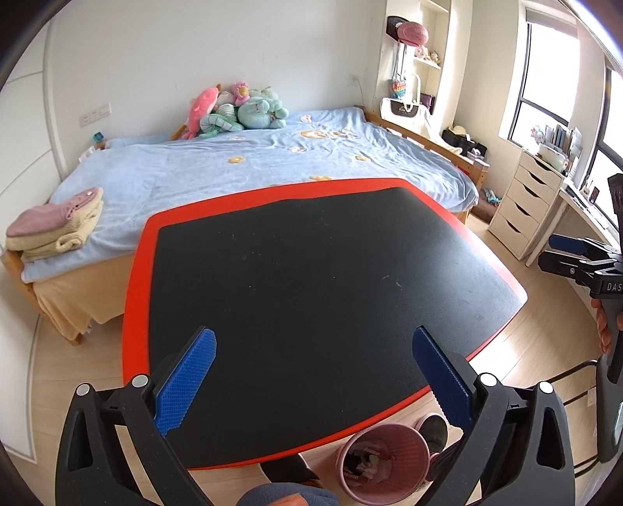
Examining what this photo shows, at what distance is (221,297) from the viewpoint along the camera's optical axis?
1.074 ft

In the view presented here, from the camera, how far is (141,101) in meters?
0.943

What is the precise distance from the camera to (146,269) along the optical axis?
0.347m

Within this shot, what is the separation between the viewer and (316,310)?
1.071 ft

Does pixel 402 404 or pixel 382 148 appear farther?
pixel 382 148

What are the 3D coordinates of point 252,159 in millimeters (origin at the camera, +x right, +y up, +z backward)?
(-242, 405, -852)

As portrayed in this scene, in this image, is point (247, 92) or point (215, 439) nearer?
point (215, 439)

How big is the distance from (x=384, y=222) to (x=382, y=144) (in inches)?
35.56

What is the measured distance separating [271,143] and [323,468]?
126.5 centimetres

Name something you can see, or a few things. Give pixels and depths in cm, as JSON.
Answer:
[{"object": "pink ribbed trash bin", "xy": [383, 461], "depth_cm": 47.9}, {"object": "red table", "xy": [134, 296], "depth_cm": 30.6}, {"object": "bed", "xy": [233, 171], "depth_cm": 76.3}]

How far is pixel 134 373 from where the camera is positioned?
0.733 ft

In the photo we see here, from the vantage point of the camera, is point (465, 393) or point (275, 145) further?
point (275, 145)

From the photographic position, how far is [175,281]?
33.7 centimetres

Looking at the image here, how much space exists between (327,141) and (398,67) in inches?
38.24

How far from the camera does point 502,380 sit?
26.01 inches

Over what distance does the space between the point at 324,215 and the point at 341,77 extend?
1.513m

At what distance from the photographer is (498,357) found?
0.736m

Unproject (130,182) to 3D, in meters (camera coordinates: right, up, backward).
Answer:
(-0.697, 0.308, -0.672)
